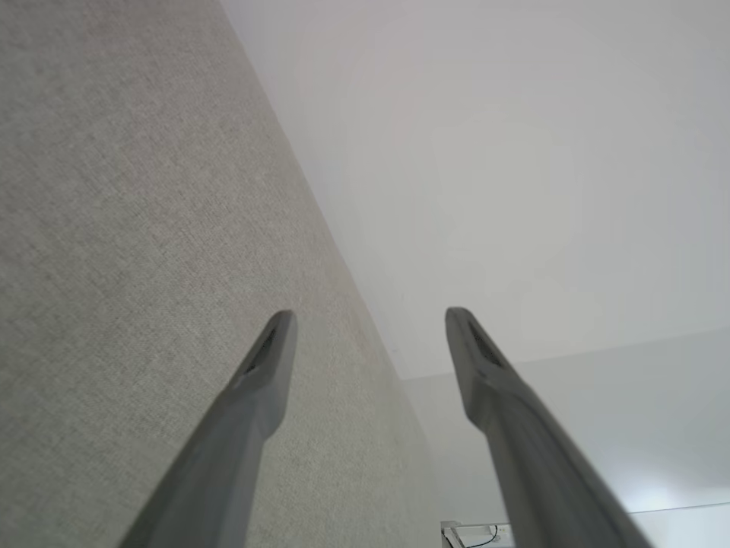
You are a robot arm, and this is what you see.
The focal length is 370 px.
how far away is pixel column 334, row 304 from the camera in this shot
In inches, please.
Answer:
around 14.4 in
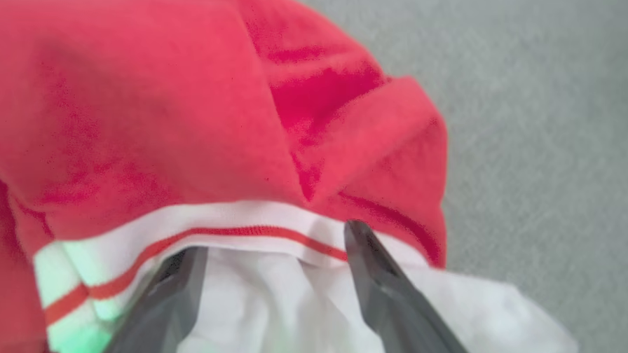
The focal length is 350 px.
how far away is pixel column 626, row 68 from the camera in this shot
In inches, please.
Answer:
around 10.1 in
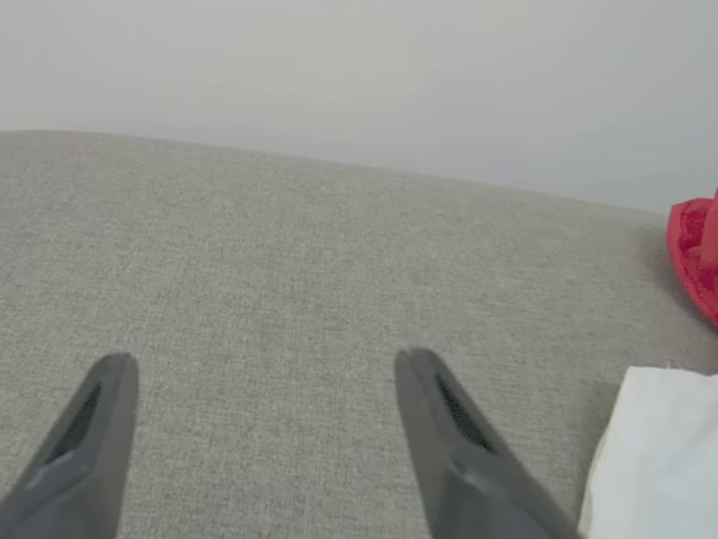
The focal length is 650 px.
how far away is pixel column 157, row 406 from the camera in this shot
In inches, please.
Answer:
around 9.5 in
